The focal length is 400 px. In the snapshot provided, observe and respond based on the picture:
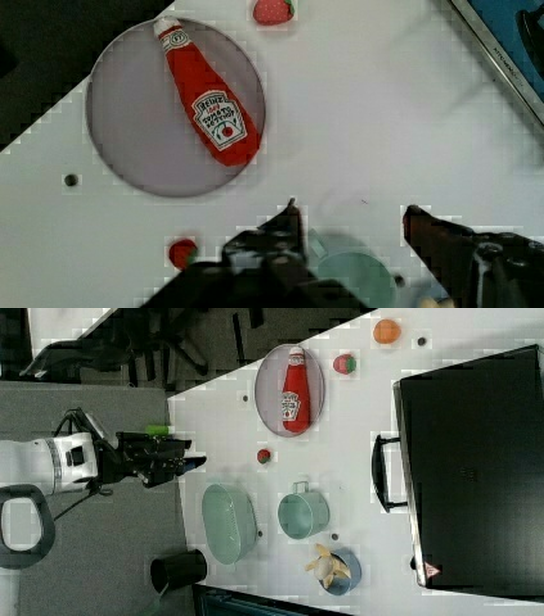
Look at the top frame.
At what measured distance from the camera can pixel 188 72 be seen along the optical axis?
54.6cm

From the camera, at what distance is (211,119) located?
21.37 inches

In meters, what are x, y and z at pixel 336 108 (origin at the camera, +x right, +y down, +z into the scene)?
(0.086, -0.060, 0.592)

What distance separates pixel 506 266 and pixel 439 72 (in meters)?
0.537

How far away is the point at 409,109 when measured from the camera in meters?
0.593

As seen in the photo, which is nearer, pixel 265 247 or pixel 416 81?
pixel 265 247

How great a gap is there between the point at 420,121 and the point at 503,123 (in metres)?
0.123

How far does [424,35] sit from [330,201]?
11.11 inches

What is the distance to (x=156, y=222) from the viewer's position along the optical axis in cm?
58.8

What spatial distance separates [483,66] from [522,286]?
586 millimetres

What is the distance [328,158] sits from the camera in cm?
59.1

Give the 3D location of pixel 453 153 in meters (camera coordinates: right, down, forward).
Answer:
(0.258, 0.006, 0.593)

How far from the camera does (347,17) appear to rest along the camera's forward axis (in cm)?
59.3

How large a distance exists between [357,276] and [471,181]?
0.218m

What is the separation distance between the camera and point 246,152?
1.831ft

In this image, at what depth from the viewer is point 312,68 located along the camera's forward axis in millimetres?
592

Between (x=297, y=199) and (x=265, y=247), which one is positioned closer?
(x=265, y=247)

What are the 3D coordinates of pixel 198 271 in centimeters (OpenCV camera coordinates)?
(-2.1, 3.1, 10.3)

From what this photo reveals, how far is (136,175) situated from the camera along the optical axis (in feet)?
1.873

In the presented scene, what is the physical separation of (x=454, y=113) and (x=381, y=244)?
0.221 metres
